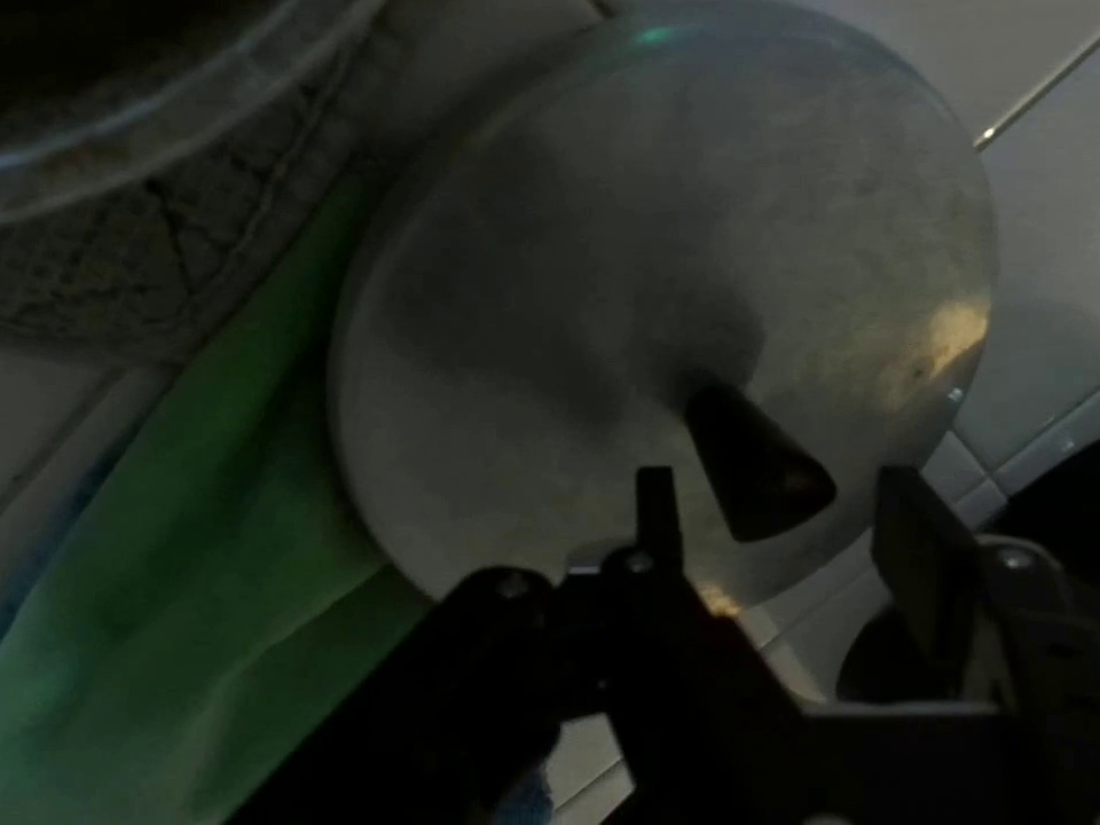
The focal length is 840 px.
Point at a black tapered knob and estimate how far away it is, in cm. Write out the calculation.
Location: (749, 460)
Opposite edges: (731, 385), (791, 529)
Apparent size = √((791 − 731)² + (529 − 385)²) = 156 px
True size ≈ 3.2 cm
Distance from the camera = focal length × true size / apparent size = 840 × 3.2 / 156 = 17.2 cm
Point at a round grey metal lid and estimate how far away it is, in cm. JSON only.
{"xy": [534, 265], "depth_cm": 15.3}
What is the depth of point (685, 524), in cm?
20.2
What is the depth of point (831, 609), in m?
0.302
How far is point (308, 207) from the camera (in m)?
0.151
